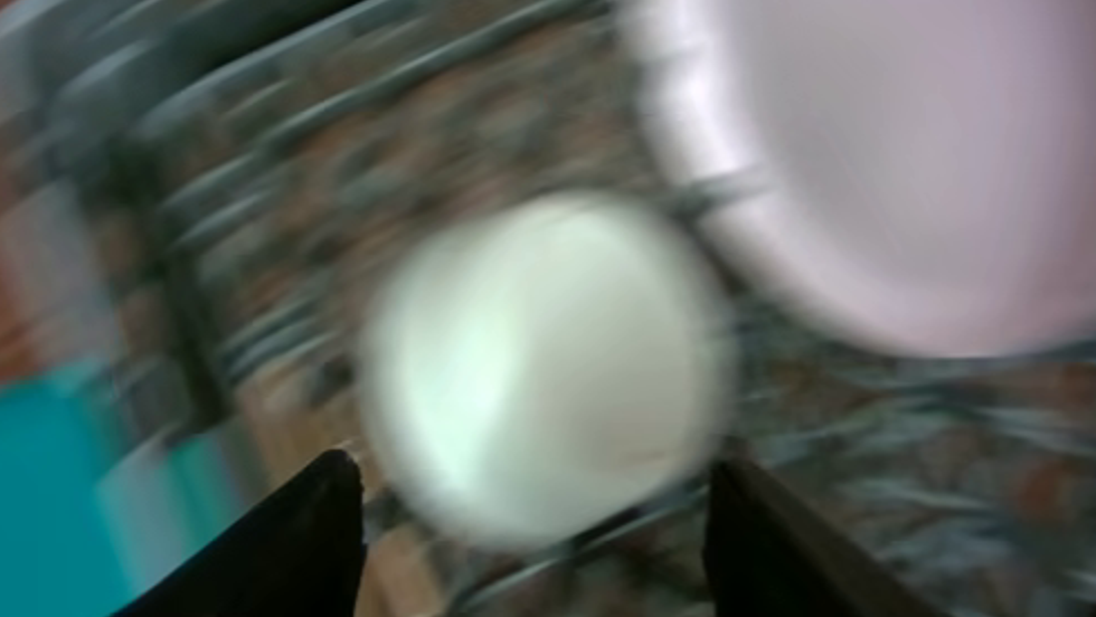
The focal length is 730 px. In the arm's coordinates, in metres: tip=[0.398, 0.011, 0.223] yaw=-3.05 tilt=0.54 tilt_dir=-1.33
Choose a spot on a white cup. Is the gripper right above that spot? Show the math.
White cup: pixel (546, 354)
Going straight down, the gripper lands at: (569, 387)
Offset right in the picture ≈ -0.006 m
Offset up in the picture ≈ 0.009 m
Picture right, in the arm's axes = (cos(yaw), sin(yaw)) = (cos(-3.05), sin(-3.05)) = (-0.996, -0.091)
Picture up, in the arm's axes = (-sin(yaw), cos(yaw)) = (0.091, -0.996)
Move = offset right × picture right + offset up × picture up = -0.006 × (-0.996, -0.091) + 0.009 × (0.091, -0.996) = (0.007, -0.008) m
New position = tip + move = (0.398, 0.011) + (0.007, -0.008) = (0.405, 0.003) m
Distance to move = √(0.007² + (-0.008)²) = 0.011 m
Lined up (within 0.02 m)? 0.011 < 0.02, so yes
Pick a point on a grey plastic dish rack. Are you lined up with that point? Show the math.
Grey plastic dish rack: pixel (144, 86)
Going straight down, the gripper lands at: (569, 387)
Offset right in the picture ≈ -0.182 m
Offset up in the picture ≈ 0.113 m
Picture right, in the arm's axes = (cos(yaw), sin(yaw)) = (cos(-3.05), sin(-3.05)) = (-0.996, -0.091)
Picture up, in the arm's axes = (-sin(yaw), cos(yaw)) = (0.091, -0.996)
Move = offset right × picture right + offset up × picture up = -0.182 × (-0.996, -0.091) + 0.113 × (0.091, -0.996) = (0.192, -0.096) m
New position = tip + move = (0.398, 0.011) + (0.192, -0.096) = (0.590, -0.085) m
Distance to move = √(0.192² + (-0.096)²) = 0.215 m
Lined up (within 0.02 m)? 0.215 ≥ 0.02, so no
